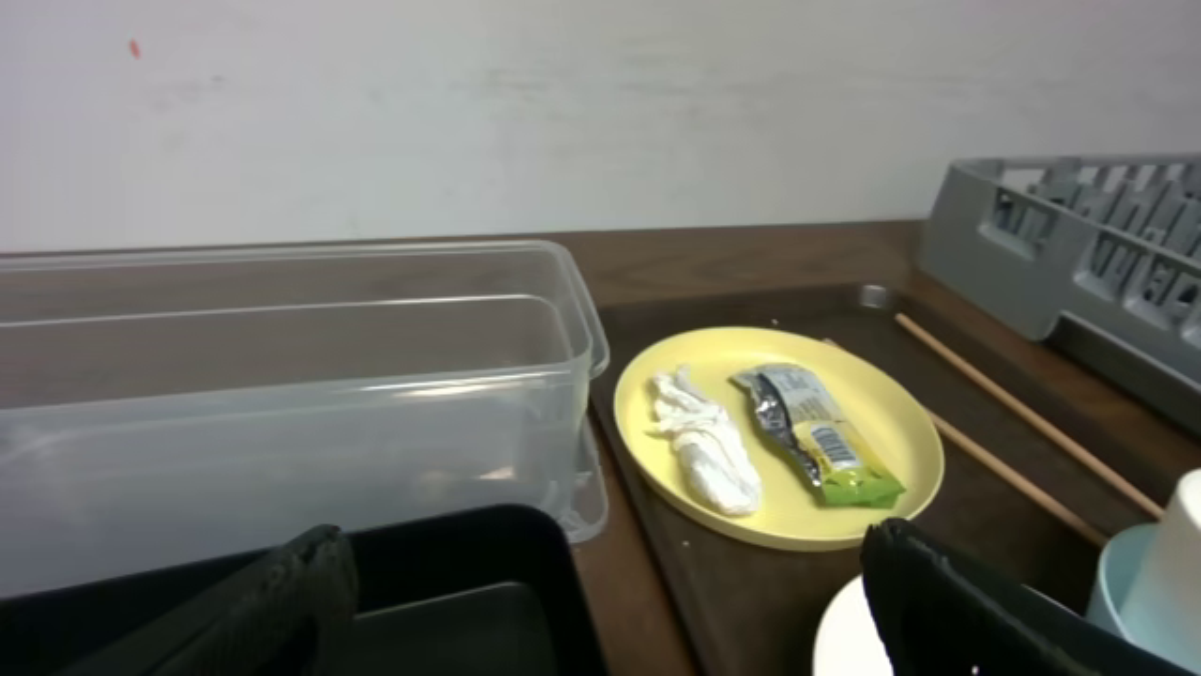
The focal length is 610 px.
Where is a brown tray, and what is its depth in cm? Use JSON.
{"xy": [753, 592], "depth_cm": 27.5}
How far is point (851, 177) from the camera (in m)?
0.653
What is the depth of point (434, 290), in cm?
34.3
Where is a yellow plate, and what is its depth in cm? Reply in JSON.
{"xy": [794, 524], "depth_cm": 30.5}
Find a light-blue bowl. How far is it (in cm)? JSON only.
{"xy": [1123, 553], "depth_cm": 24.8}
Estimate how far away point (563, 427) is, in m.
0.268
